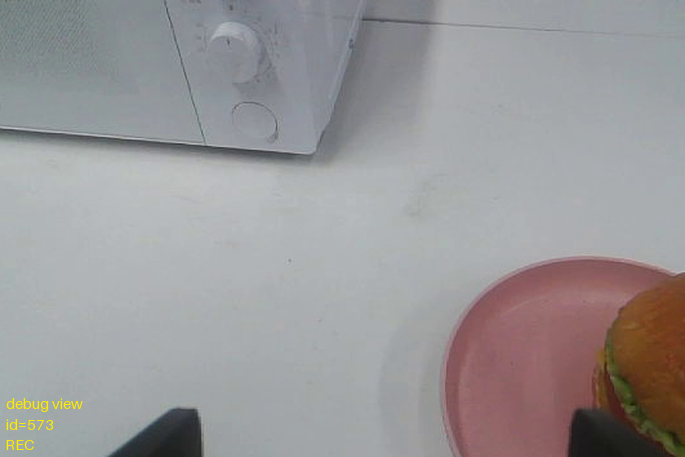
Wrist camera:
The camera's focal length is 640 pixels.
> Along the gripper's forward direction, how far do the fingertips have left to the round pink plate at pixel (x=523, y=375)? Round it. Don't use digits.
twenty-five centimetres
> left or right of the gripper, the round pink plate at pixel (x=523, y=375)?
right
